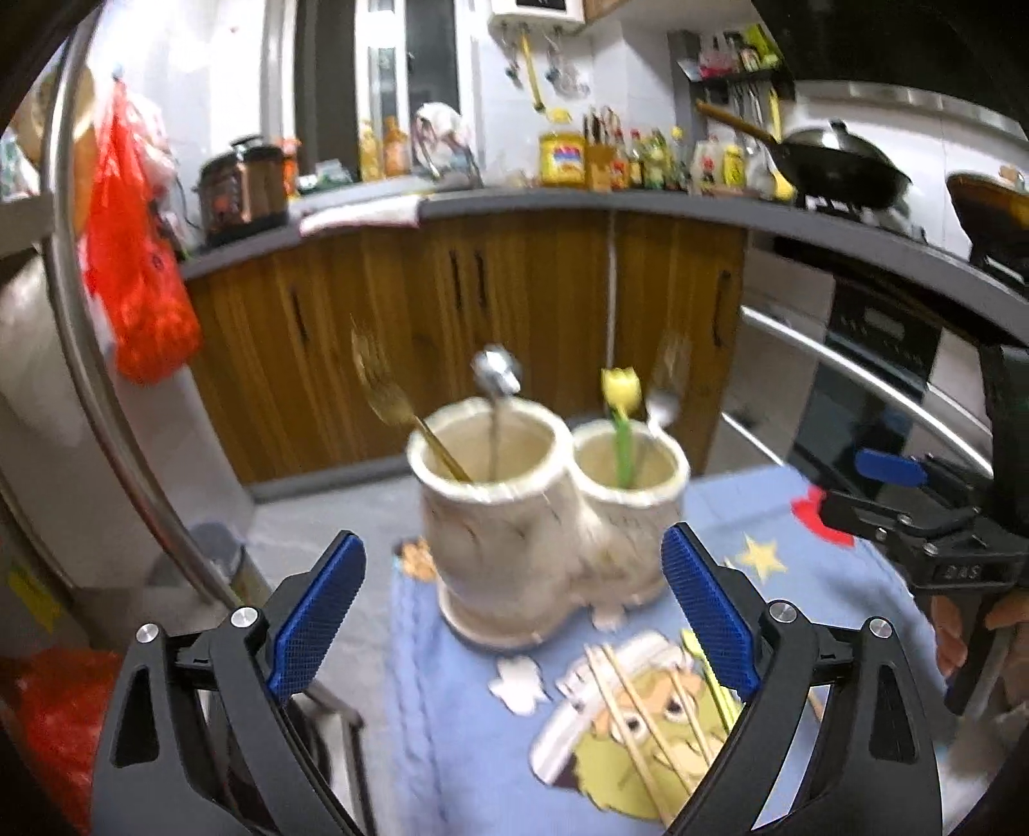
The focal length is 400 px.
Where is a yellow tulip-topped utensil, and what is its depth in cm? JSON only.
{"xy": [619, 384], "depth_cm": 26.5}
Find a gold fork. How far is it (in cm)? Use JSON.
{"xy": [391, 402], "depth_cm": 21.0}
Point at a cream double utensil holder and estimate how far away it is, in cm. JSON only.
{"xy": [537, 544], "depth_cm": 19.5}
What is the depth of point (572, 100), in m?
1.162
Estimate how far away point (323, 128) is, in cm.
109.1
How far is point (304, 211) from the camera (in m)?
1.064
